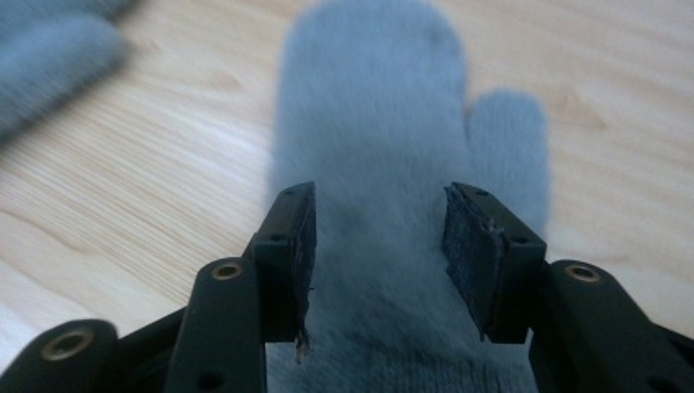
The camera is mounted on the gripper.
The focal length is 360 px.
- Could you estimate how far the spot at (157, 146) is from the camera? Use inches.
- about 6.1 inches
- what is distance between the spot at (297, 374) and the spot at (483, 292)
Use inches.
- about 1.8 inches
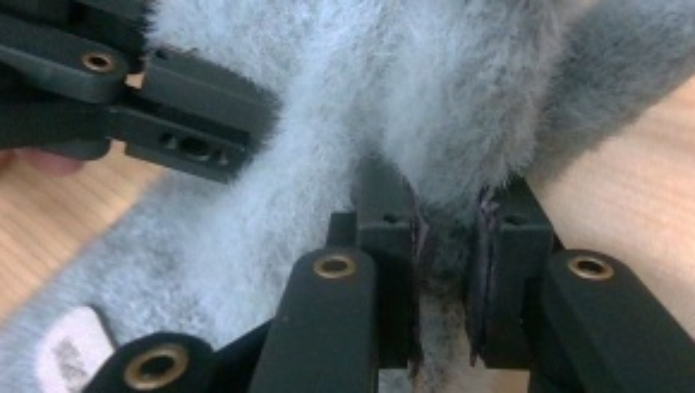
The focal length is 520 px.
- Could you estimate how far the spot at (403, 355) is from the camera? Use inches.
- about 3.2 inches
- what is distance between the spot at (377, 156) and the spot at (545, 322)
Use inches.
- about 1.7 inches
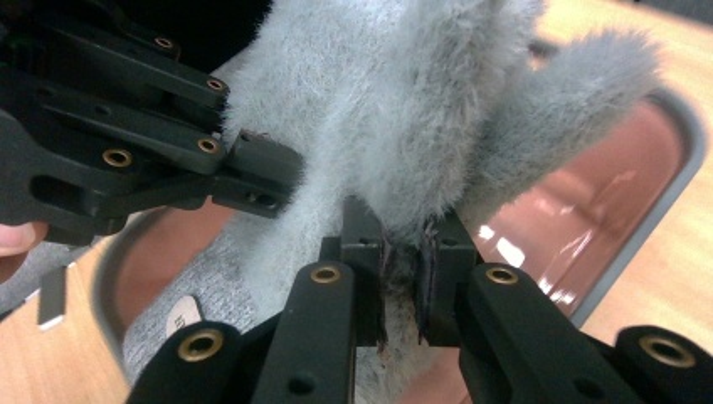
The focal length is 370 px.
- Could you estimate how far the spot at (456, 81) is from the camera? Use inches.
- about 3.1 inches
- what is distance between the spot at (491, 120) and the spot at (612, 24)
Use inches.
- about 12.1 inches
